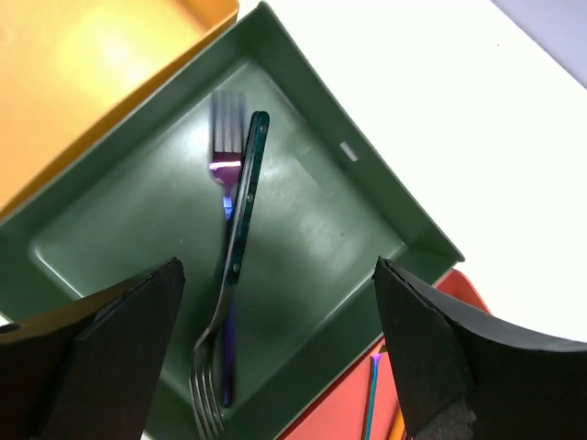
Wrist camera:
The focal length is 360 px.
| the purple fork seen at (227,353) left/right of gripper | left |
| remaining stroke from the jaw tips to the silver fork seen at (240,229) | 64 millimetres |
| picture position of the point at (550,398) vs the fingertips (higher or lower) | lower |
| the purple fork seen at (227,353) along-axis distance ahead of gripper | 6 millimetres |
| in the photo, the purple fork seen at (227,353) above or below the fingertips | below |
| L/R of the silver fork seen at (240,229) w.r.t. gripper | left |
